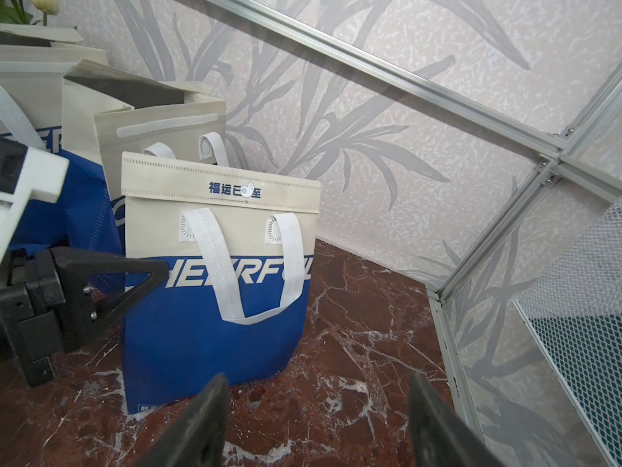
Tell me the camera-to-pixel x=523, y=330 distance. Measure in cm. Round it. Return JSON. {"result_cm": 49}
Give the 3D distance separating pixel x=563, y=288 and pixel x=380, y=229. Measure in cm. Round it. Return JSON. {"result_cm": 39}
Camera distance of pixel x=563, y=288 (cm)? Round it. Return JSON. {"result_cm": 35}
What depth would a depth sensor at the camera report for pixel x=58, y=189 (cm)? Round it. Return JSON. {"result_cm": 18}
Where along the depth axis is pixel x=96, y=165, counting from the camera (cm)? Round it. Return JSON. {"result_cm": 32}
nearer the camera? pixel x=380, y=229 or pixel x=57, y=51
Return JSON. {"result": "pixel x=57, y=51"}
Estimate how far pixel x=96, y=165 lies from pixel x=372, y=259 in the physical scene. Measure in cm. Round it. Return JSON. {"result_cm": 62}
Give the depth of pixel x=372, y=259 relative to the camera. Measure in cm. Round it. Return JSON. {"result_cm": 75}
